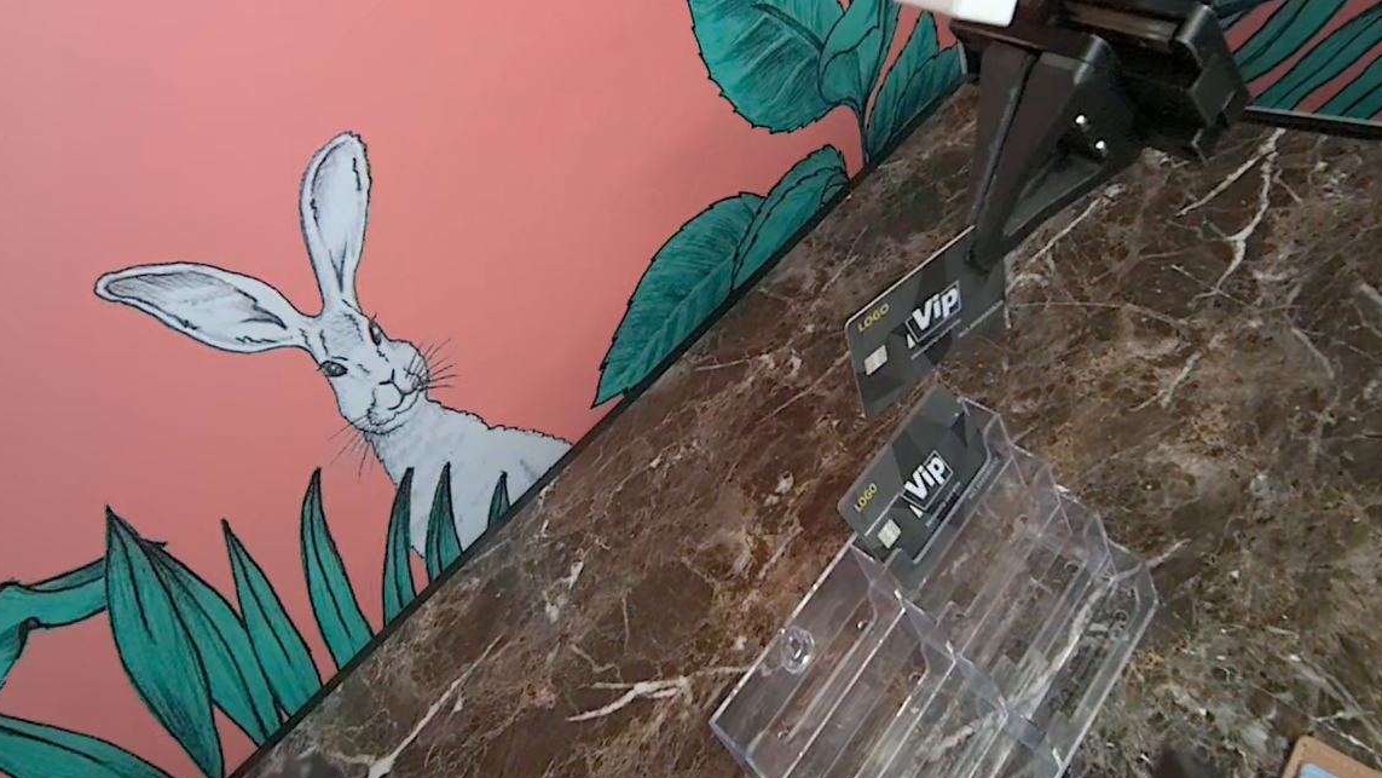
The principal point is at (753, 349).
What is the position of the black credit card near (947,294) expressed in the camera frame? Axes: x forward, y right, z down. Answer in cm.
(34.4, 8.8, -1.7)
